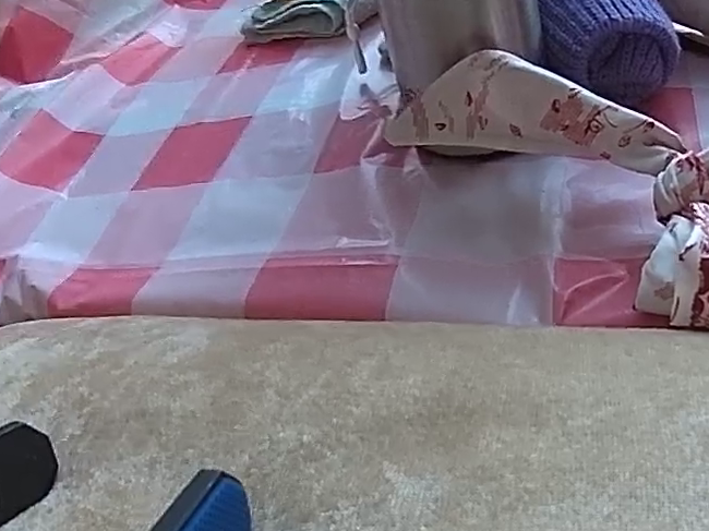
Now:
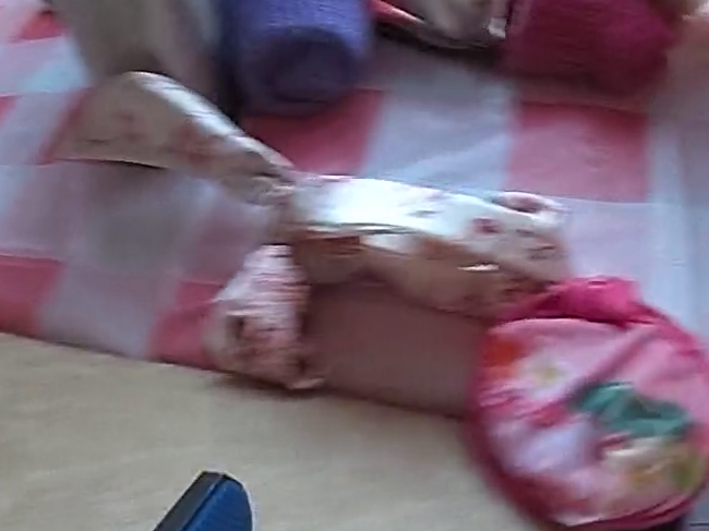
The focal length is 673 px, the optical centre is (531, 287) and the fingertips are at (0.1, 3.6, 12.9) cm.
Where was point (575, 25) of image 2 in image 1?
out of view
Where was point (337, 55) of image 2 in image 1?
[661, 48]
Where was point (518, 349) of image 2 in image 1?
out of view
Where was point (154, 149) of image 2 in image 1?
[509, 132]
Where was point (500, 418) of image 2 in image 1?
out of view
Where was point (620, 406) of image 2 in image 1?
out of view
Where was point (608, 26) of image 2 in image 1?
out of view
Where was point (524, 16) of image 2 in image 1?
out of view
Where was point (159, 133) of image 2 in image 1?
[520, 113]
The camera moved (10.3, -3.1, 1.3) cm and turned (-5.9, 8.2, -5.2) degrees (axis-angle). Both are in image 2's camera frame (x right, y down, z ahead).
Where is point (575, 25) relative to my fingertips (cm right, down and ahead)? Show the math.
In image 1: out of view, so can't triangulate
Depth ≈ 25.9 cm
Right of the camera ≈ 1.8 cm
Down from the camera ≈ -10.7 cm
Offset = (right, down, depth) − fingertips = (1.8, -10.7, 25.9) − (0.1, 3.6, 12.9) = (1.7, -14.3, 13.0) cm
If I closed now, would that point be between the fingertips? no
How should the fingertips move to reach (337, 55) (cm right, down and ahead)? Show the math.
In image 1: (661, 48)
Lens distortion: too large to triangulate
Depth ≈ 24.7 cm
Right of the camera ≈ -7.7 cm
Down from the camera ≈ -9.2 cm
Offset = (right, down, depth) − fingertips = (-7.7, -9.2, 24.7) − (0.1, 3.6, 12.9) = (-7.8, -12.8, 11.8) cm
If I closed now, would that point be between the fingertips? no
